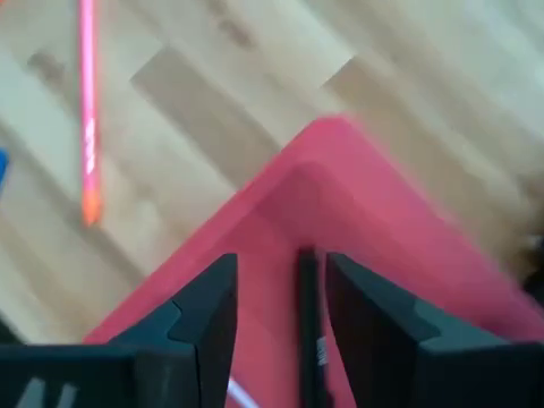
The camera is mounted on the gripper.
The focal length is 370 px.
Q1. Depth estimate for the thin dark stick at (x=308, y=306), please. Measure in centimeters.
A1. 25.5 cm

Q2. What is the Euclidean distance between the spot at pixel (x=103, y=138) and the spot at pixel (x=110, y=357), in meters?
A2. 0.257 m

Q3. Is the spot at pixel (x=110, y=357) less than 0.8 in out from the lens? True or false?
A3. False

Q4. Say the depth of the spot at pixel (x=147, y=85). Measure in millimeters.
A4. 263 mm

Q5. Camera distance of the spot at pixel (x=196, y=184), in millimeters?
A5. 262 mm

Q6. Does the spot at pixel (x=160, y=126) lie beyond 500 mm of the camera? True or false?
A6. False

